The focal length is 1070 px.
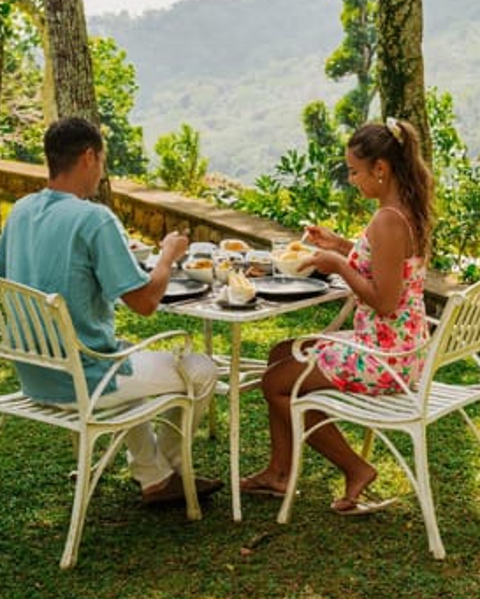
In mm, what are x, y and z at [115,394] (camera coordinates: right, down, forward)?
(-385, 291, 3328)

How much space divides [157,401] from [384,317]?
2.57 feet

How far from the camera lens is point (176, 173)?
35.4 ft

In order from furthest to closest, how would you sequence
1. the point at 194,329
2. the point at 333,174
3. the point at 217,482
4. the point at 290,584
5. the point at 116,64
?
the point at 116,64, the point at 333,174, the point at 194,329, the point at 217,482, the point at 290,584

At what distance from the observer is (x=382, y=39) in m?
6.51

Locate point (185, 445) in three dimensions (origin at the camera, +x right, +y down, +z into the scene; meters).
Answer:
(-0.18, 0.48, 3.58)

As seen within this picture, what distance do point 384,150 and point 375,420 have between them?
2.84 ft

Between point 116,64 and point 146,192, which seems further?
point 116,64

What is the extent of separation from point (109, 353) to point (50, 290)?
279 millimetres

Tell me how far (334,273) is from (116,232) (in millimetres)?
746

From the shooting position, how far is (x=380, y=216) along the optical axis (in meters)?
3.35

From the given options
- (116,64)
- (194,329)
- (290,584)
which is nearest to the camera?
(290,584)

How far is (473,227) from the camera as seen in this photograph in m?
6.91

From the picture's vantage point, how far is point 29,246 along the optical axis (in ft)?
10.7

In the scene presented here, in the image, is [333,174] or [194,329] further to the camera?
[333,174]

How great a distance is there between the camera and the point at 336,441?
3699mm

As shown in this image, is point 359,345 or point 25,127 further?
point 25,127

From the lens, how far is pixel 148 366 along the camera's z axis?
3.46 m

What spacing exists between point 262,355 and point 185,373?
2236 mm

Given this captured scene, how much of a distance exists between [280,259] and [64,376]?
0.91 meters

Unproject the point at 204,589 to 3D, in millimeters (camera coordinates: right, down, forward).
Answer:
(-102, 841, 3183)

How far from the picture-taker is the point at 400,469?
4.09 m

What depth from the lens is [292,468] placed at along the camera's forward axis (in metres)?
3.55
